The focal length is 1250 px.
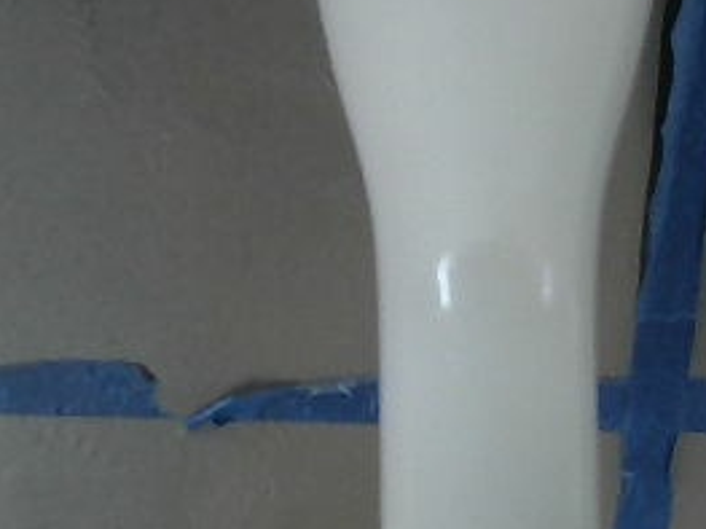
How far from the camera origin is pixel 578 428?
5.57 inches

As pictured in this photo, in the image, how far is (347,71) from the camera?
0.500 ft

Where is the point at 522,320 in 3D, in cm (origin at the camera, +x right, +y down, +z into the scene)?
(1.9, 0.6, 14.1)

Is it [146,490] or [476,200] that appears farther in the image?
[146,490]

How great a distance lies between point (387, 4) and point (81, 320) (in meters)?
0.084

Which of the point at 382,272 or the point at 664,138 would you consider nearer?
the point at 382,272

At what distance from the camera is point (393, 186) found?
0.147 meters

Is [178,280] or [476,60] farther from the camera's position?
[178,280]

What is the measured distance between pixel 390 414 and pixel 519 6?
0.160 feet

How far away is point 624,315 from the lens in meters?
0.201

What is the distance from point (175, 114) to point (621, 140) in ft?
0.224

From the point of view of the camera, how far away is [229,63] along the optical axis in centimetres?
19.3

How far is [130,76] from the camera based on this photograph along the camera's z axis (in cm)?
19.3

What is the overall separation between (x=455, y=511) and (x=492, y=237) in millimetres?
31

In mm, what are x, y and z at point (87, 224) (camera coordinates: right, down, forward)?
(-42, -6, 199)

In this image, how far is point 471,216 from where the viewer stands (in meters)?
0.142

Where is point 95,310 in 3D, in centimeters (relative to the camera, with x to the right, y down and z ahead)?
(-4.2, 0.7, 20.2)

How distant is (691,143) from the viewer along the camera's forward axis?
0.194m

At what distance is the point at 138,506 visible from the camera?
211mm

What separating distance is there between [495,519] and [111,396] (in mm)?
89
